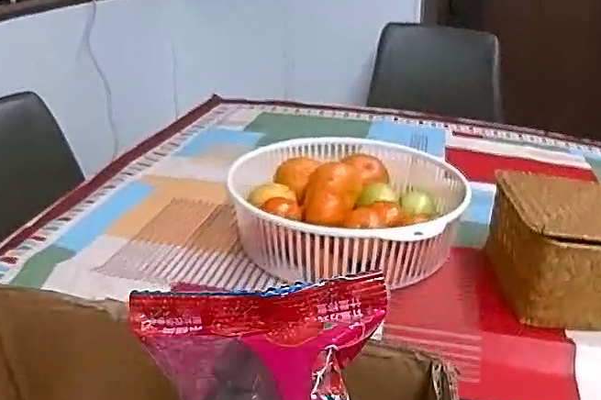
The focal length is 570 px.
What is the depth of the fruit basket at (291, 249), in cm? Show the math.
Real size: about 21.4 cm
Edges: (231, 202), (460, 220)
Apparent size = sqrt((460 - 231)^2 + (220 - 202)^2) = 230 px
Depth = focal length * real size / apparent size = 570 * 21.4 / 230 = 53.0 cm
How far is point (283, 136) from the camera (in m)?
0.95
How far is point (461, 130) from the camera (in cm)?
100.6
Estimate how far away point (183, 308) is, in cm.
11.4
